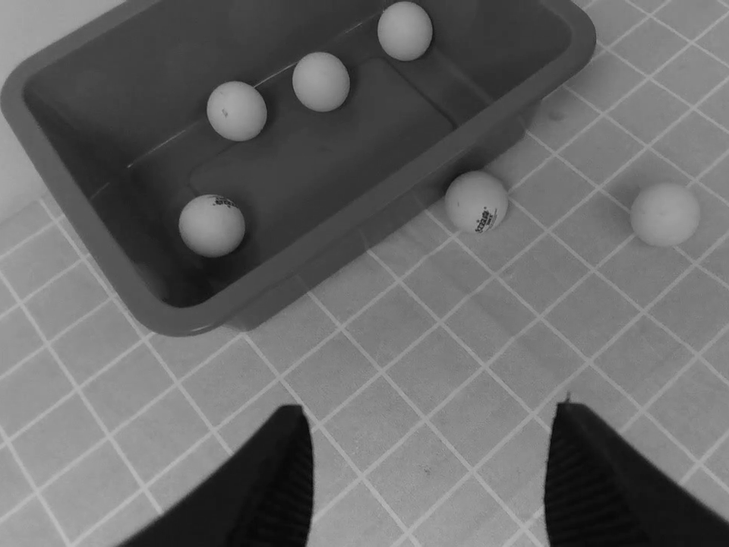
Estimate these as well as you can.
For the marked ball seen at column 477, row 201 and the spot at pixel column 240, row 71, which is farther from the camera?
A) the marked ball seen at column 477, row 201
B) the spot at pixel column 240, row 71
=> B) the spot at pixel column 240, row 71
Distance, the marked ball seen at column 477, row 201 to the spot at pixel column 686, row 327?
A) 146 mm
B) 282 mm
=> A) 146 mm
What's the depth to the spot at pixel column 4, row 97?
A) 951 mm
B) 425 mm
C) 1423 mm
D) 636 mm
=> B) 425 mm
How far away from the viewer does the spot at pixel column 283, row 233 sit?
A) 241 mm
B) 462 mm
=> B) 462 mm
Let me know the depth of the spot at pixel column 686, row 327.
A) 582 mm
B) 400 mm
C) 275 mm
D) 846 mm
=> B) 400 mm
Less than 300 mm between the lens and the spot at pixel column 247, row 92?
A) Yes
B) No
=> B) No
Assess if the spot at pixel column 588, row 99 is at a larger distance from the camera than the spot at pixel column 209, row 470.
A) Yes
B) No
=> A) Yes
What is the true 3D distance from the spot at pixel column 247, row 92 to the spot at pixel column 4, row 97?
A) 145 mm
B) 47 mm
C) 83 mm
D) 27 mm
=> A) 145 mm
